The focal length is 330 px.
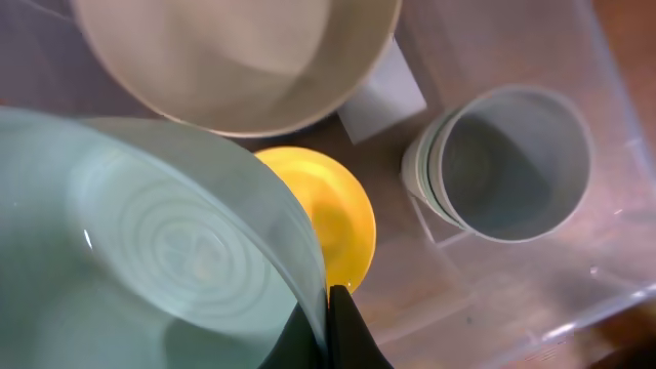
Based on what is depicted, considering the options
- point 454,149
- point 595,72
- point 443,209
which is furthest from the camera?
point 595,72

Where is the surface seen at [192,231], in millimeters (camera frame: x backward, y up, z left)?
(-120, -16, 49)

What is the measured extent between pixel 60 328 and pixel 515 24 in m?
0.363

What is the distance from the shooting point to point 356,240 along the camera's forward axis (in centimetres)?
24.6

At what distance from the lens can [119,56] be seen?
21.9cm

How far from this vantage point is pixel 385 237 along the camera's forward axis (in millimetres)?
295

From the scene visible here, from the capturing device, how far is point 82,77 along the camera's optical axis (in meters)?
0.281

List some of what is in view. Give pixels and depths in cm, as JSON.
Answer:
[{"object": "cups", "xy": [508, 163], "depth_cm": 22.2}, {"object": "white label", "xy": [384, 97], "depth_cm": 28.6}, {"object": "pale mint bowl", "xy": [154, 255], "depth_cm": 12.6}, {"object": "yellow bowl", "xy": [343, 221], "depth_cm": 24.8}, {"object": "beige bowl", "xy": [227, 51], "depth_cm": 26.0}]

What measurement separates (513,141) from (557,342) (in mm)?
218

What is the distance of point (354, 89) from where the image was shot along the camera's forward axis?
0.220m

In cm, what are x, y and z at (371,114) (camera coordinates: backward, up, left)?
(-28.7, 6.1, -3.7)

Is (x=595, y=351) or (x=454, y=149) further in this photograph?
(x=595, y=351)

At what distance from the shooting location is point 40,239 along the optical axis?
0.114 metres

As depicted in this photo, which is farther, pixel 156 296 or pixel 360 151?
pixel 360 151

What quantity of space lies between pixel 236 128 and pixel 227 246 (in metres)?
0.123

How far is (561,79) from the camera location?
0.291 metres

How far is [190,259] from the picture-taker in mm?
125

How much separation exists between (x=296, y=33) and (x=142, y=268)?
0.208 metres
